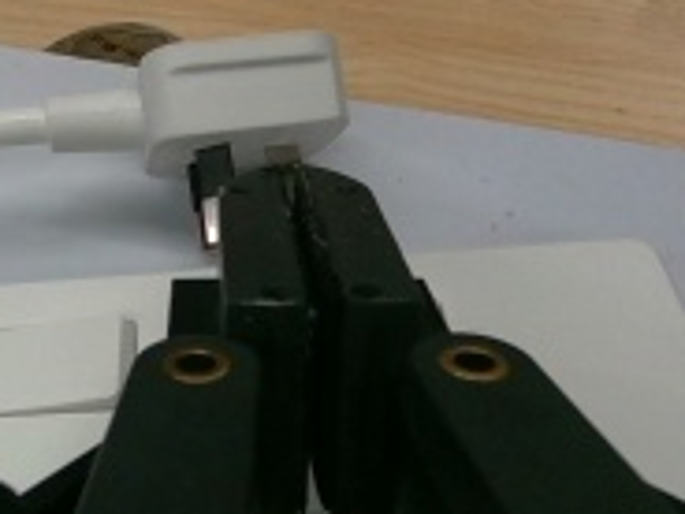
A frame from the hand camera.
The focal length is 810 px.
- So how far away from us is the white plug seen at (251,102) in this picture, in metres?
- Estimated at 0.135 m.
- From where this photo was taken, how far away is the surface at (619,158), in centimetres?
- Estimated at 17.4 cm.
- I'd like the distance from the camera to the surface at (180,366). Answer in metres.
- Somewhere near 0.071 m.
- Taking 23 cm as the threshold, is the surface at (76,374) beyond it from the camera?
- No
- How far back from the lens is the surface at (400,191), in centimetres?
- Roughly 16.7 cm.
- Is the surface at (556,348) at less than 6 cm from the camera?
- No
